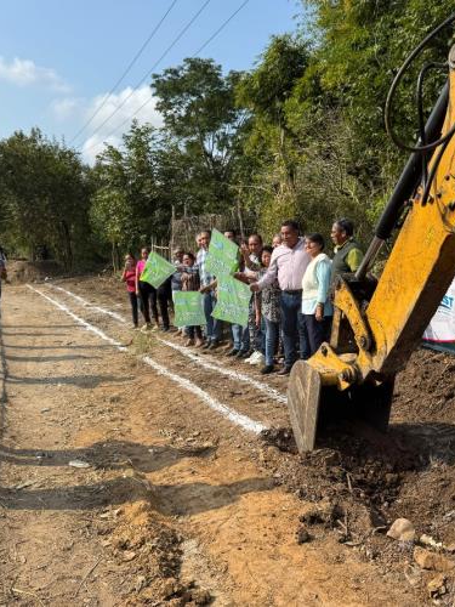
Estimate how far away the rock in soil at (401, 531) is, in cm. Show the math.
Edge pixels: (386, 533), (416, 534)
Physical size ≈ 18.3 cm
Size in the image = √((416 − 386)² + (534 − 533)²) = 30 px
Focal length ≈ 580 px
Depth = focal length × physical size / size in the image = 580 × 18.3 / 30 = 353.8 cm
